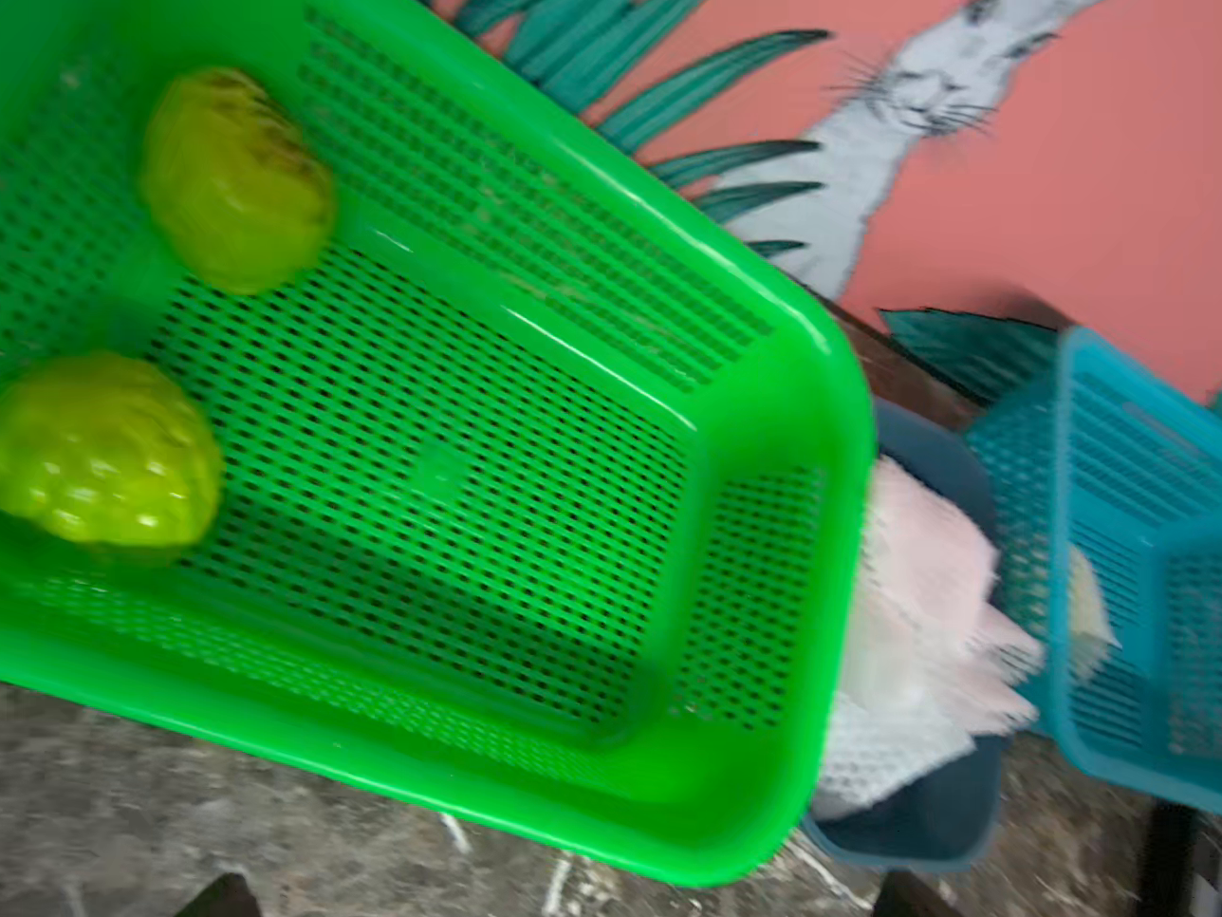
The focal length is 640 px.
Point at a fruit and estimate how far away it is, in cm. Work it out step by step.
Pixel: (237, 191)
Endpoints: (161, 231), (300, 132)
Apparent size = sqrt((300 - 161)**2 + (231 - 132)**2) = 171 px
Physical size ~ 6.4 cm
Depth = focal length * physical size / apparent size = 640 * 6.4 / 171 = 24.0 cm
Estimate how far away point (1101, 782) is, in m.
0.524
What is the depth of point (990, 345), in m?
0.509
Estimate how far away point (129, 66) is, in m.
0.240
